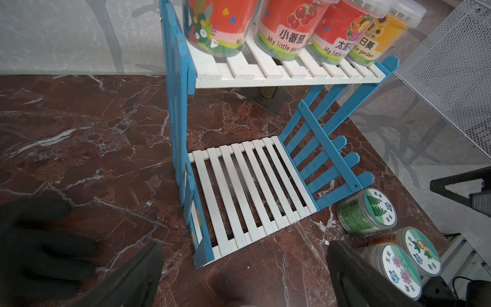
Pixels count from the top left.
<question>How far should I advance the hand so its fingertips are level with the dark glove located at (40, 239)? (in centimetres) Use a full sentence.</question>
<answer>Along the gripper's pointing direction, the dark glove located at (40, 239) lies ahead of the fingertips by 10 cm.</answer>
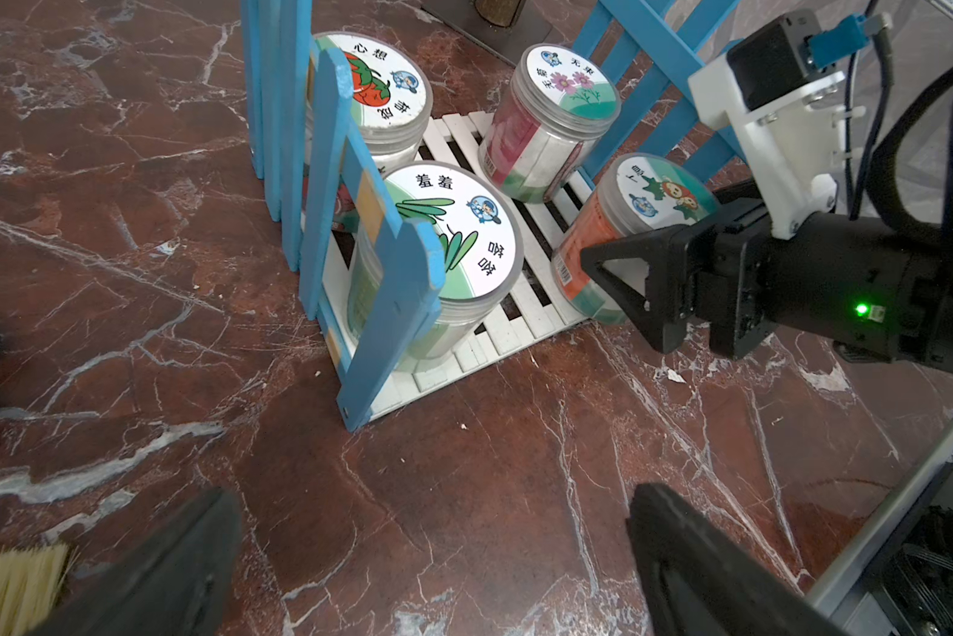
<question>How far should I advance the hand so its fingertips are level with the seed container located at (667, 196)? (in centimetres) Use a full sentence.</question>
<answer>Along the gripper's pointing direction, the seed container located at (667, 196) lies ahead of the fingertips by 20 cm.</answer>
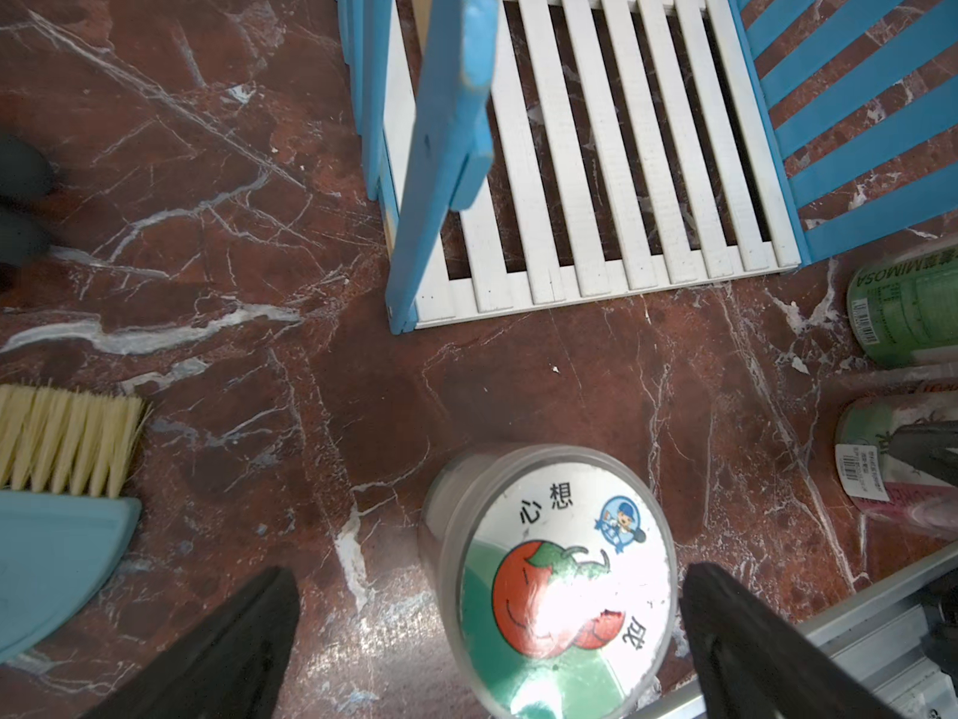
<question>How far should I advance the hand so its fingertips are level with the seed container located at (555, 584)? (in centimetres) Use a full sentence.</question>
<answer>Along the gripper's pointing direction, the seed container located at (555, 584) lies ahead of the fingertips by 2 cm.</answer>
